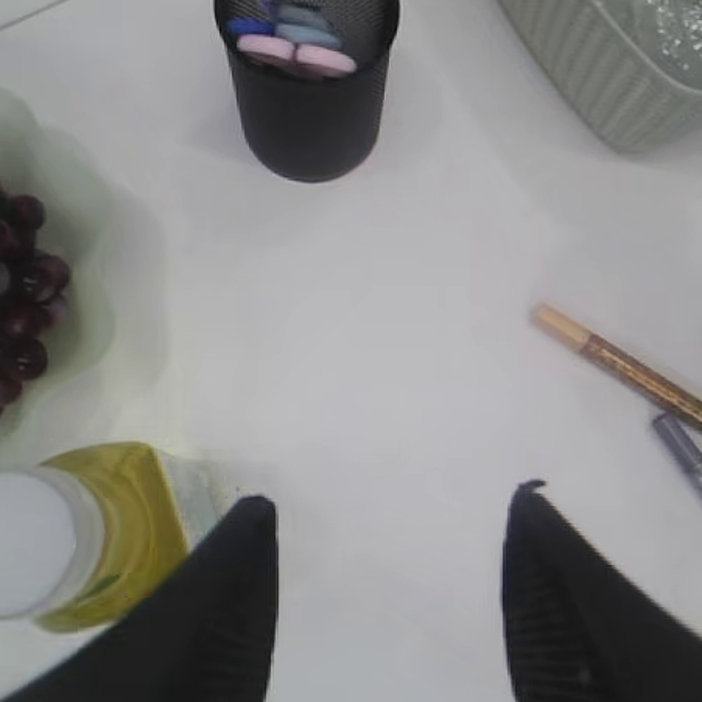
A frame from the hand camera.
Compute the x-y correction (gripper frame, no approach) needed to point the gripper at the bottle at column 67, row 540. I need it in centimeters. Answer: left by 8.1 centimeters and down by 4.2 centimeters
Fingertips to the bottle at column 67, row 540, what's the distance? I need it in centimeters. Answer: 11.0 centimeters
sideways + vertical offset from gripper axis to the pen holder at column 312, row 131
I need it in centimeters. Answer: left by 3.6 centimeters and up by 3.7 centimeters
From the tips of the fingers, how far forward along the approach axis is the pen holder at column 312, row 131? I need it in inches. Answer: 11.3 inches
